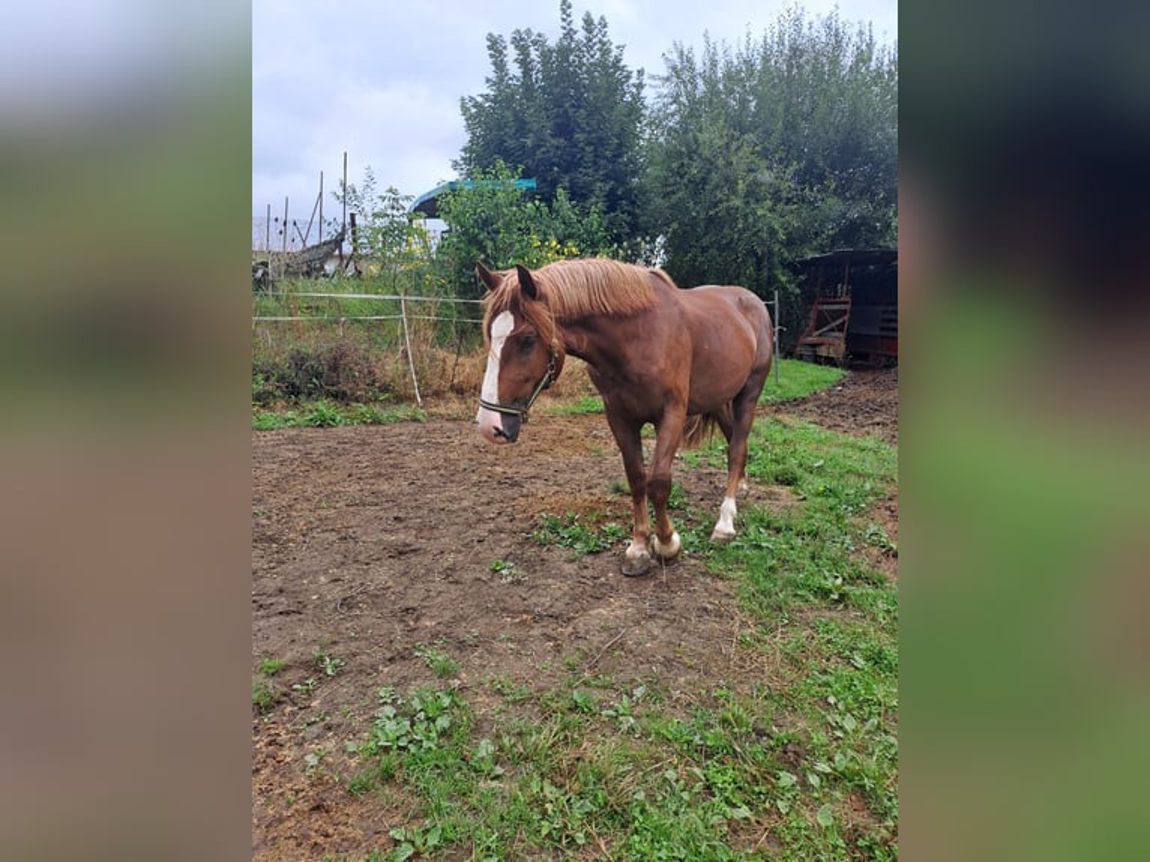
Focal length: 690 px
- Please tell me the depth of the horse near (629, 370) as seen from the camera.
- The horse near (629, 370) has a depth from the camera of 348 cm.
